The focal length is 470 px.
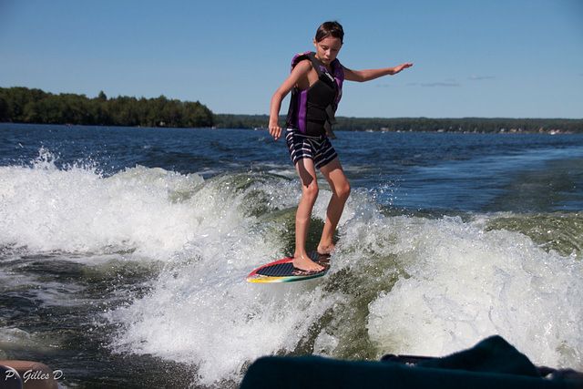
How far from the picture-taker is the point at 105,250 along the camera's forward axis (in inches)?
306

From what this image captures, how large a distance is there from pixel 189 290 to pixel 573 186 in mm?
10053

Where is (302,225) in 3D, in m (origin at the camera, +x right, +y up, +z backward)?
(0.11, -0.30, -4.59)

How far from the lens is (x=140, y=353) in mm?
4137

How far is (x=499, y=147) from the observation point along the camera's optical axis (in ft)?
103

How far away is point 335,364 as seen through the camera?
1419 millimetres

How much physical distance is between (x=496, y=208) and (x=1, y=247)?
8664 millimetres

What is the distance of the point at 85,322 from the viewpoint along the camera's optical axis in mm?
4684

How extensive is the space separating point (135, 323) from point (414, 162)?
682 inches

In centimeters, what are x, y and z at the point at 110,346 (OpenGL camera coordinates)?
(-163, -137, -421)

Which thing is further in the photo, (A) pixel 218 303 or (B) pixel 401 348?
(A) pixel 218 303

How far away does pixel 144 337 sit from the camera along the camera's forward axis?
14.5ft

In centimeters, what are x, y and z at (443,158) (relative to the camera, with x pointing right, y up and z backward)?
(719, 168, -2220)

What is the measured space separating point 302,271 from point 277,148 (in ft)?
95.1

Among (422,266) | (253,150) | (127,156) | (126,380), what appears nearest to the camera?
(126,380)

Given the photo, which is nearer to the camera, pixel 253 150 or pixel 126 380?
pixel 126 380

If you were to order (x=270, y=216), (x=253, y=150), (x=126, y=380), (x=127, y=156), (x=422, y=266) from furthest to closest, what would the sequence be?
(x=253, y=150) > (x=127, y=156) > (x=270, y=216) > (x=422, y=266) > (x=126, y=380)

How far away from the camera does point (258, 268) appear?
4977 mm

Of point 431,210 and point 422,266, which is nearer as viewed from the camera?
point 422,266

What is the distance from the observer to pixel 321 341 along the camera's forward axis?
13.6 ft

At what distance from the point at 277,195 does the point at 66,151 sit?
20183 millimetres

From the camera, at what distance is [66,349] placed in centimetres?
412

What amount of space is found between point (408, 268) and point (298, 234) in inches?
43.8
